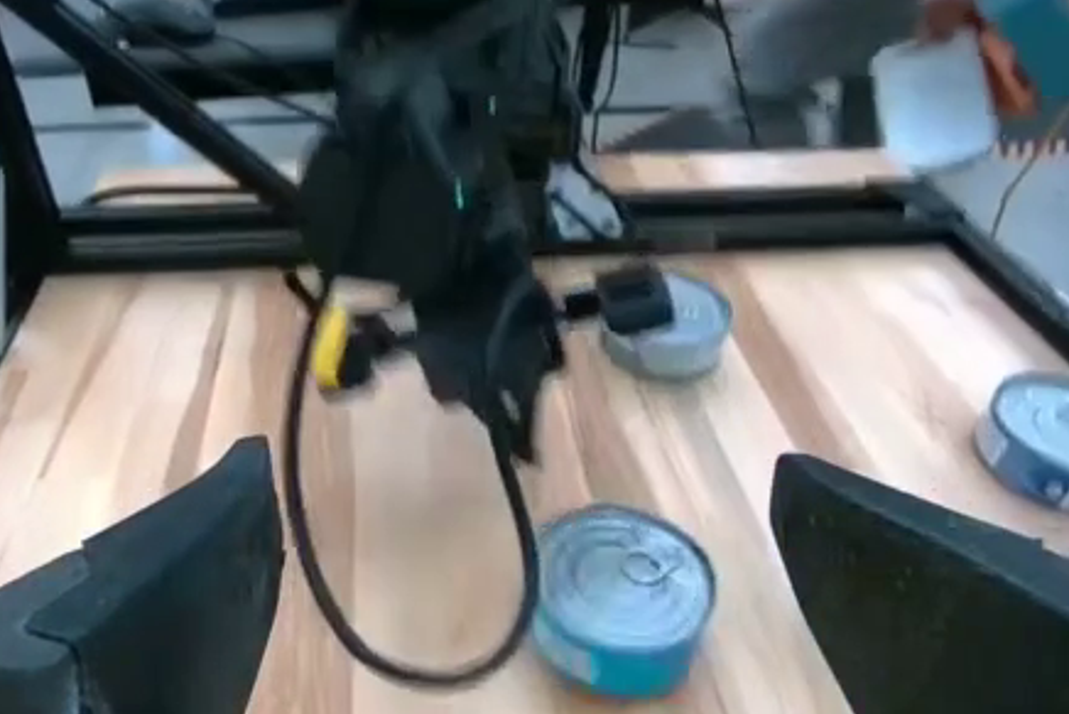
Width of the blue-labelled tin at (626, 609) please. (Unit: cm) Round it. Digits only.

8

